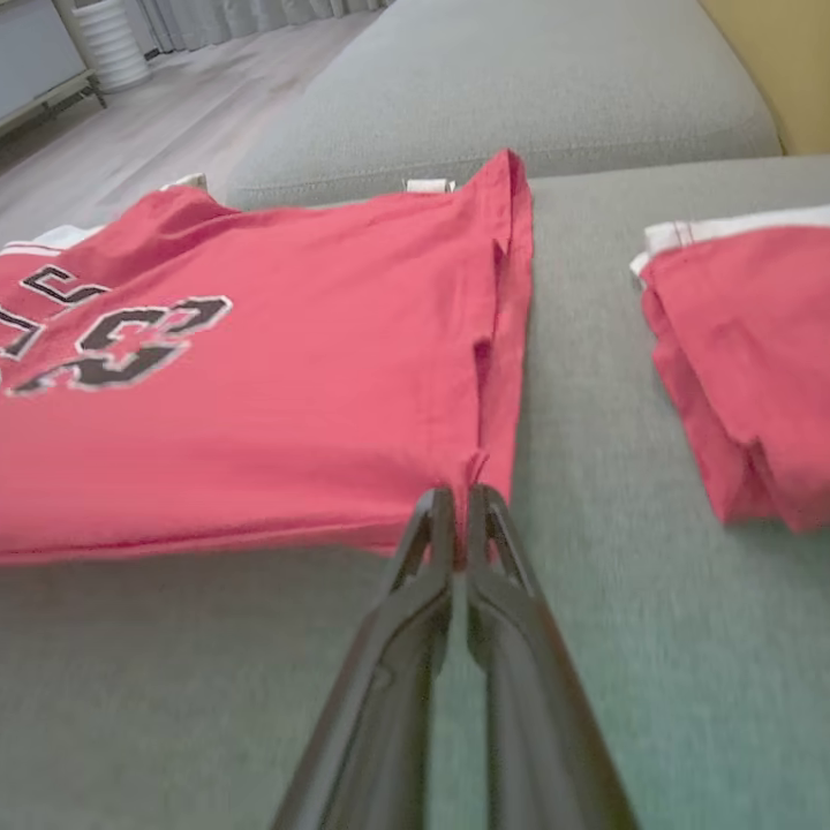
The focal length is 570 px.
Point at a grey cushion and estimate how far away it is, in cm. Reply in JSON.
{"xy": [604, 84], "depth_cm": 51.7}
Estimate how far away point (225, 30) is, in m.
3.170
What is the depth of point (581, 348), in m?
0.231
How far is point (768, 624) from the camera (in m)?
0.152
